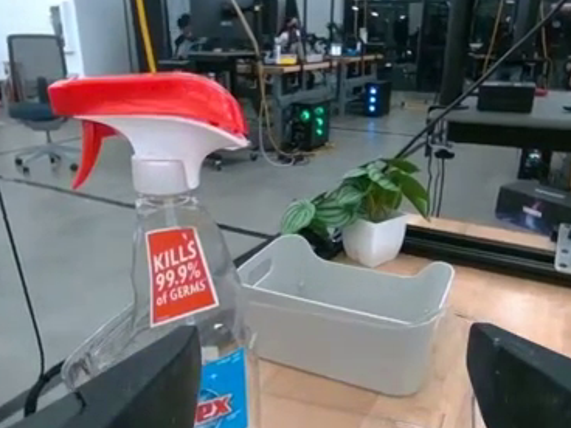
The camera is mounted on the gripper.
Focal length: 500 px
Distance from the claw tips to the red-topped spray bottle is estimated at 0.163 m.
